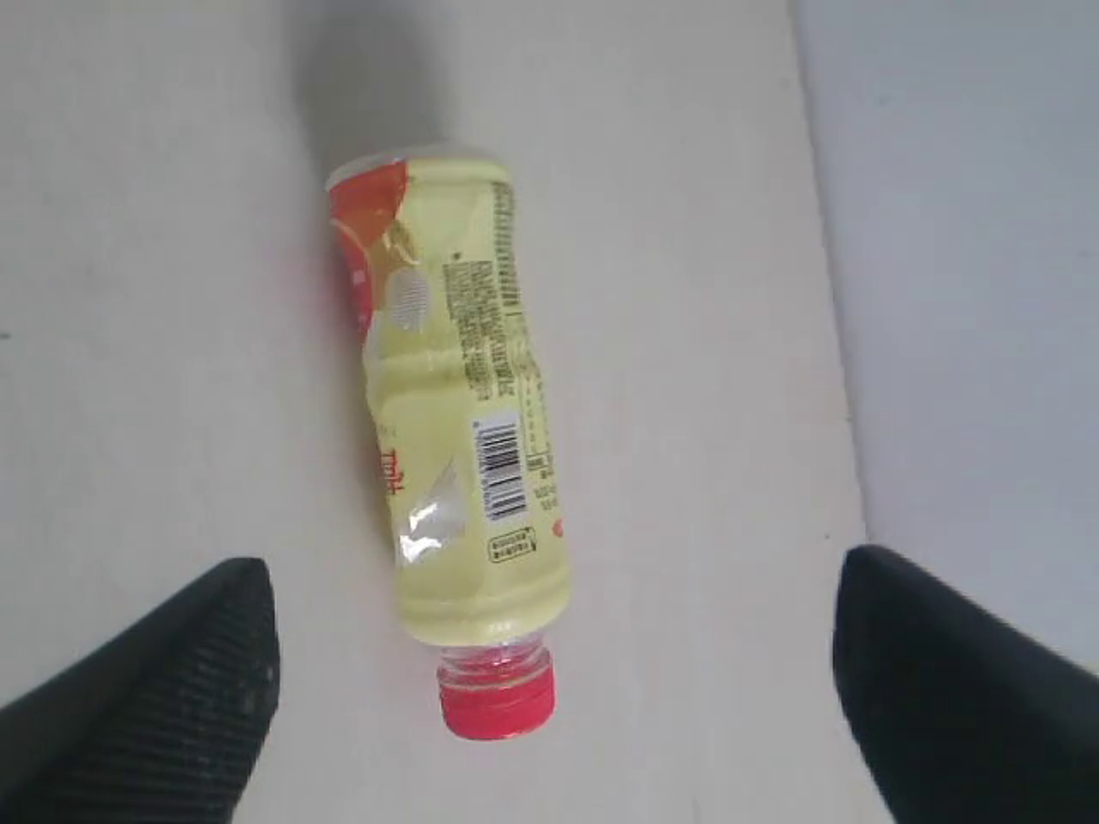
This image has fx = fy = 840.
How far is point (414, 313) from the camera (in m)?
0.274
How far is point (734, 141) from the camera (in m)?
0.429
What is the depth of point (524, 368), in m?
0.286
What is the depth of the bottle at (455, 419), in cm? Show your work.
Real size ≈ 19.4 cm
Endpoints: (413, 153), (505, 737)
Size in pixels = sqrt((505 - 413)^2 + (737 - 153)^2) = 591 px
Depth = focal length * real size / size in pixels = 840 * 19.4 / 591 = 27.6 cm
